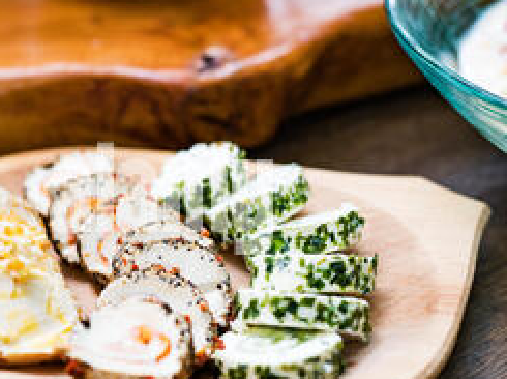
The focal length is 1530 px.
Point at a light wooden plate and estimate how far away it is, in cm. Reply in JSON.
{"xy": [375, 373], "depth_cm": 54.2}
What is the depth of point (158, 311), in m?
0.55
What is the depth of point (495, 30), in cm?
69.5
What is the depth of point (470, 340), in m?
0.59
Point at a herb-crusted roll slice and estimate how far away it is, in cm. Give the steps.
Pixel: (305, 311)
Opposite edges: (236, 303), (367, 319)
Apparent size = √((367 − 236)² + (319 − 303)²) = 132 px
Physical size ≈ 4.8 cm
Distance = focal length × physical size / apparent size = 1530 × 4.8 / 132 = 55.6 cm
